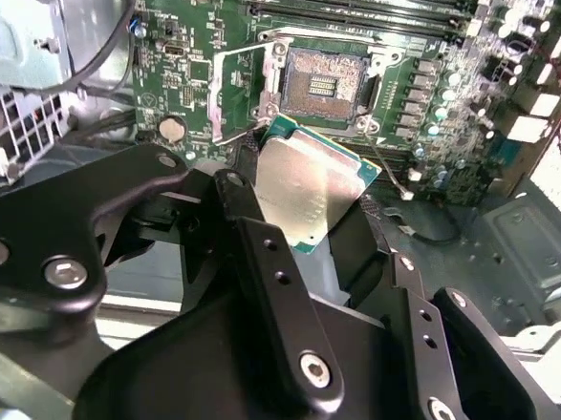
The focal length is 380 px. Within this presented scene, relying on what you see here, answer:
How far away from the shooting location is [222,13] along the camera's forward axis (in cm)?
25.4

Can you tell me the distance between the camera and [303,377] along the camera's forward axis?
62 millimetres

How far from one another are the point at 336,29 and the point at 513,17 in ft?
0.38

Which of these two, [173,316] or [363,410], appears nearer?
[363,410]

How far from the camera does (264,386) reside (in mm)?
65

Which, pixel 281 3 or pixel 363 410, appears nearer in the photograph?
pixel 363 410

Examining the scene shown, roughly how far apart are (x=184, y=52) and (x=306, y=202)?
0.17 m

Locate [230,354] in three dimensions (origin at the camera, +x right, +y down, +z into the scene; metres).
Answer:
(-0.009, 0.026, 0.067)

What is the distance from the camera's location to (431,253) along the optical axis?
29.3 centimetres

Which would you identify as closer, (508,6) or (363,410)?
(363,410)

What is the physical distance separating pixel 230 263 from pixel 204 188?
3.3 cm

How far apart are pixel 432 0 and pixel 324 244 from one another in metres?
0.18

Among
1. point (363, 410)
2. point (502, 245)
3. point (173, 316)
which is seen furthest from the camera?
point (502, 245)

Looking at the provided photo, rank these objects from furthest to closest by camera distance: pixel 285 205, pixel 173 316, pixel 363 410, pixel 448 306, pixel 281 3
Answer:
pixel 281 3, pixel 173 316, pixel 285 205, pixel 448 306, pixel 363 410

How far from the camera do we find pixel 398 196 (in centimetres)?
33.5

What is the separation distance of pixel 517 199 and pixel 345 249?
0.671 feet

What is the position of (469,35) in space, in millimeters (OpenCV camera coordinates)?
(123, -113, 244)

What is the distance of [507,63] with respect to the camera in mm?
262

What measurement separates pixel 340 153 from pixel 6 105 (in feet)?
0.74

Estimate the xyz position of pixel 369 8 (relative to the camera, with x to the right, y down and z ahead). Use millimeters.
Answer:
(59, -135, 249)

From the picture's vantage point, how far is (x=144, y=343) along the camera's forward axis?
2.48 inches

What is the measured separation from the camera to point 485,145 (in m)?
0.31

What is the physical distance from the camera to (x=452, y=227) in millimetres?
316
